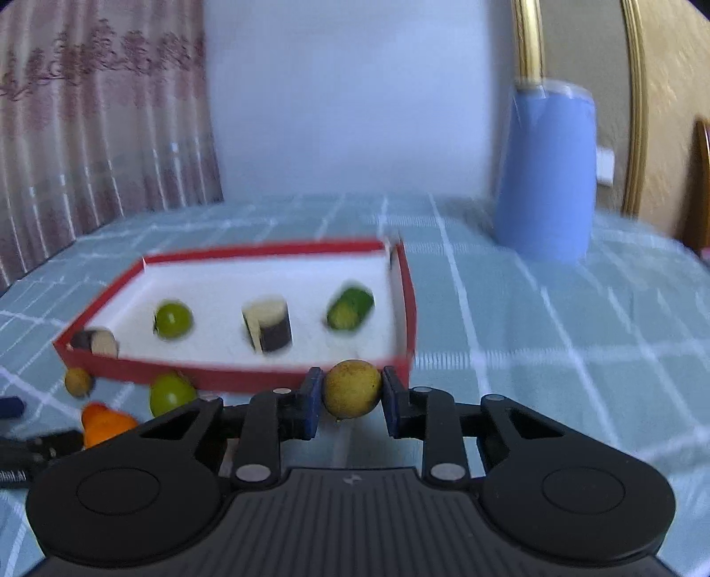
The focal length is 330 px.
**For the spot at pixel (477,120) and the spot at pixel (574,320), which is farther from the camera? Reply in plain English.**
The spot at pixel (477,120) is farther.

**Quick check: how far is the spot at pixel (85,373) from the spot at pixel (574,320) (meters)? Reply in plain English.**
roughly 0.435 metres

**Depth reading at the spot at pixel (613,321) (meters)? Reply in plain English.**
Depth: 0.250 metres.

